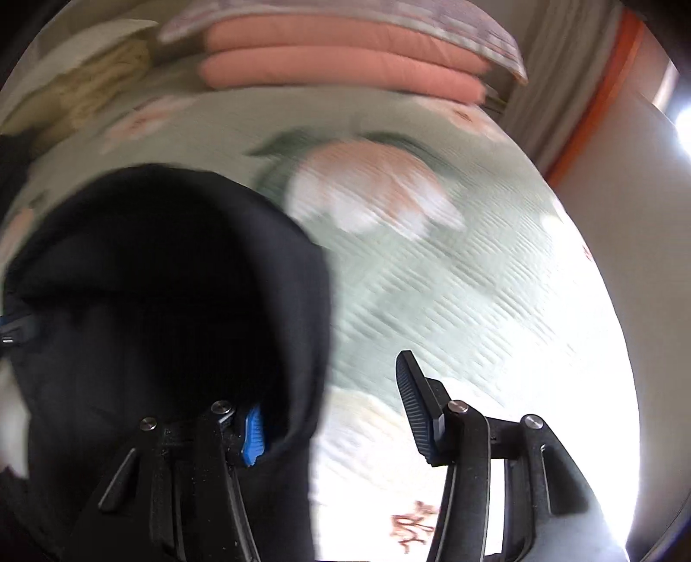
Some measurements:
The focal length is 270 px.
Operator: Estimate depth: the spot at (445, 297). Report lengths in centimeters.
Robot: 18.0 centimeters.
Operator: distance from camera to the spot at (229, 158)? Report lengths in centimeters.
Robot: 24.4 centimeters.
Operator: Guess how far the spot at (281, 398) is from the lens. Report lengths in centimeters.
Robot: 9.3 centimeters.
